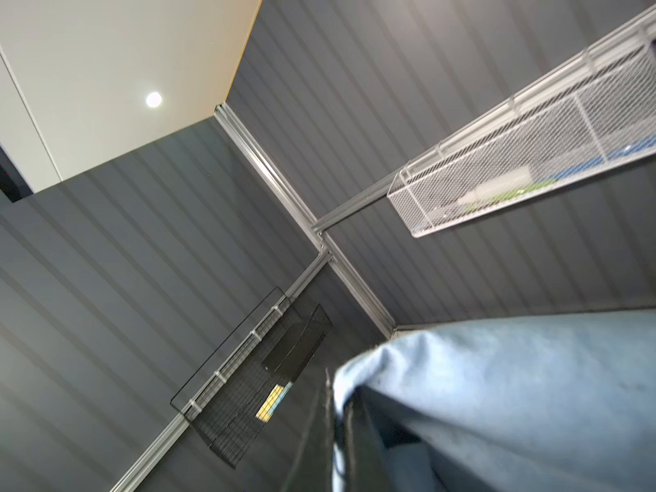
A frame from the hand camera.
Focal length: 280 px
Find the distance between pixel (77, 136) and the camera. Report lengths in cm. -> Roughly 59.3 cm.
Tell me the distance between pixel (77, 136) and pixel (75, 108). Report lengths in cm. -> Roughly 7.7 cm.
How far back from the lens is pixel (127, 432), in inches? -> Roughly 24.3 in.
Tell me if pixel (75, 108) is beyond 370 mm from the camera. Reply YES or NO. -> YES.
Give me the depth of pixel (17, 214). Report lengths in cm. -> Roughly 61.4 cm.
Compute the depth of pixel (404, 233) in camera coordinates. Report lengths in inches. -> Roughly 30.0 in.
